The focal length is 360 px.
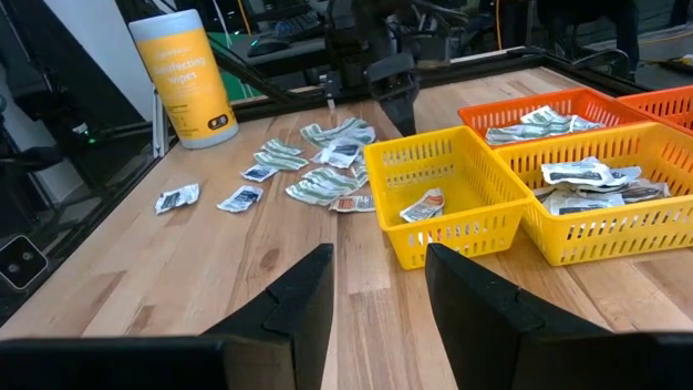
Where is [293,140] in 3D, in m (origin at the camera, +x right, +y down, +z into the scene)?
(-0.086, -0.090, 0.593)

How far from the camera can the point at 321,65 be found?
1.02 metres

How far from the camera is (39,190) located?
2518 millimetres

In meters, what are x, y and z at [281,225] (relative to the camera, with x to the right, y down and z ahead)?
(-0.069, 0.033, 0.386)

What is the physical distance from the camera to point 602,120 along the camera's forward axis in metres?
0.38

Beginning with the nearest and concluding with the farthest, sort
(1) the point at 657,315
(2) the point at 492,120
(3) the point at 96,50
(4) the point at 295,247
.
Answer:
(1) the point at 657,315 < (4) the point at 295,247 < (2) the point at 492,120 < (3) the point at 96,50

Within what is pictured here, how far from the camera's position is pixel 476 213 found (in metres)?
0.26

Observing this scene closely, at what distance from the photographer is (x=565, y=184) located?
11.71 inches

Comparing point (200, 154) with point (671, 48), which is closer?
point (200, 154)

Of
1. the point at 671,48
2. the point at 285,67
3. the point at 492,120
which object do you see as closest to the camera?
the point at 492,120

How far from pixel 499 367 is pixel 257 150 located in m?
0.56

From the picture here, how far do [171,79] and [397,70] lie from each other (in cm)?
38.6

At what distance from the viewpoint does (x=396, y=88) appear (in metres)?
0.45

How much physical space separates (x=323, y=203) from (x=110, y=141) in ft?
1.94

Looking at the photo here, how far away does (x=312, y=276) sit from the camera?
8.2 cm

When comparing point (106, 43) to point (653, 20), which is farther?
point (653, 20)

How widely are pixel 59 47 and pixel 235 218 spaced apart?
2.40 m

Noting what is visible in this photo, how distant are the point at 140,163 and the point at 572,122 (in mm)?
645

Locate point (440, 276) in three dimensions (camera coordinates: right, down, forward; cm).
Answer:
(2.4, 2.1, 9.2)

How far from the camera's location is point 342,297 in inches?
11.18

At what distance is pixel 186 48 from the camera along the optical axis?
56.6 centimetres

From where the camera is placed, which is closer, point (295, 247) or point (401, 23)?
point (295, 247)

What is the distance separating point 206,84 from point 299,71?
0.47 metres
